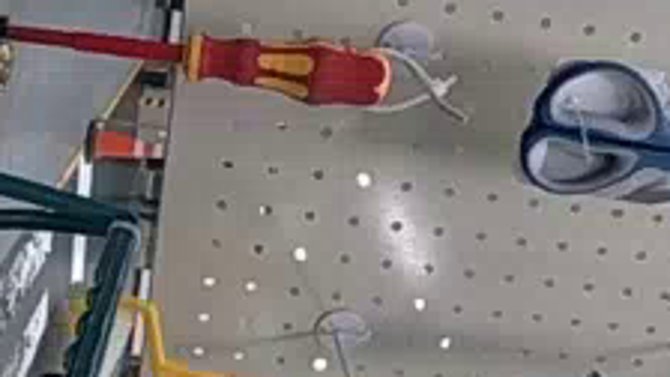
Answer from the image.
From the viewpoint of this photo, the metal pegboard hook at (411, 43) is 38.8 centimeters away.
